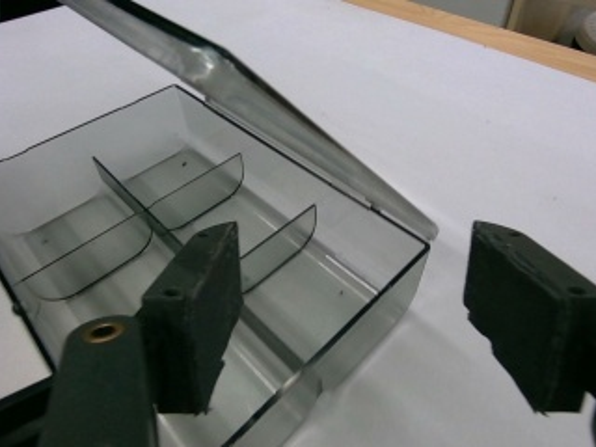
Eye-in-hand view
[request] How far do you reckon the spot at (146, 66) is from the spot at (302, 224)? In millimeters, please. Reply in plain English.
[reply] Straight-line distance, the spot at (146, 66) to the spot at (302, 224): 256 mm.
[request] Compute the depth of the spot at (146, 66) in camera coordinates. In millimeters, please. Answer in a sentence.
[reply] The distance from the camera to the spot at (146, 66) is 362 mm.
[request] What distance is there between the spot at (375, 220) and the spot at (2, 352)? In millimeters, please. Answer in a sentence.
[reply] The spot at (2, 352) lies at a distance from the spot at (375, 220) of about 172 mm.
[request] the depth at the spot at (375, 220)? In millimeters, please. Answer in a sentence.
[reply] The camera is separated from the spot at (375, 220) by 165 mm.
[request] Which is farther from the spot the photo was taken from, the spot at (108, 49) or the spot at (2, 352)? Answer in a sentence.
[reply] Of the spot at (108, 49) and the spot at (2, 352), the more remote from the camera is the spot at (108, 49).
